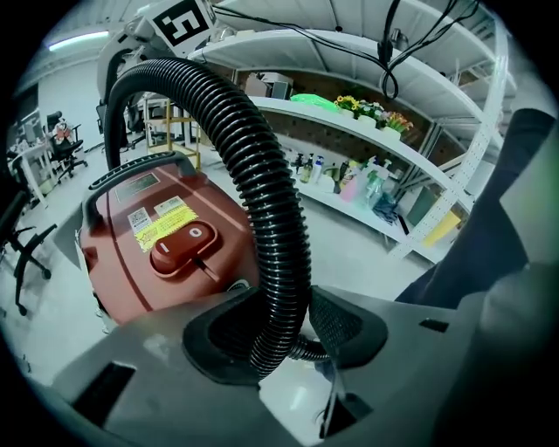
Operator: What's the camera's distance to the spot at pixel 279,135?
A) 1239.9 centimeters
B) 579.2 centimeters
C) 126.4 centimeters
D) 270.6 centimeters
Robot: C
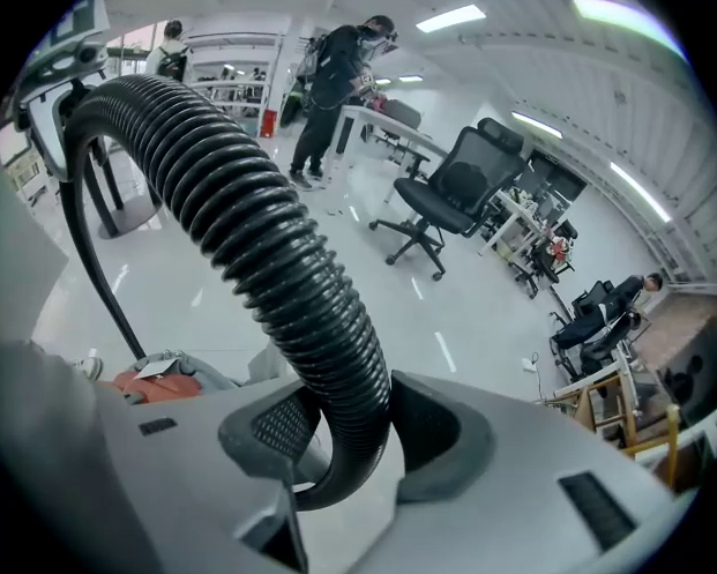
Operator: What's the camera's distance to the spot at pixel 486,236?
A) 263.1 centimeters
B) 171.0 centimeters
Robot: A
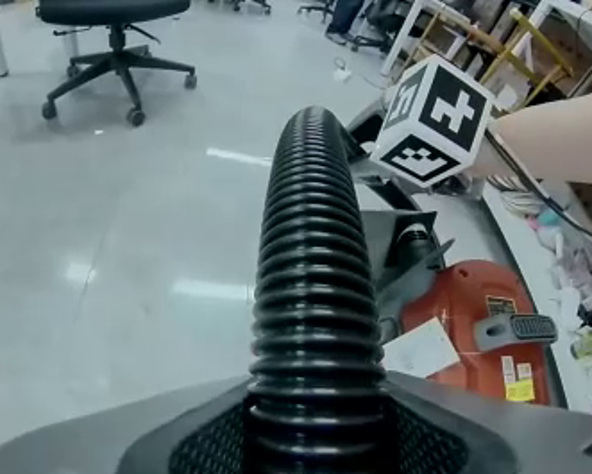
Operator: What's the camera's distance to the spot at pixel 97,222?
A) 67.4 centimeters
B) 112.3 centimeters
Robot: A
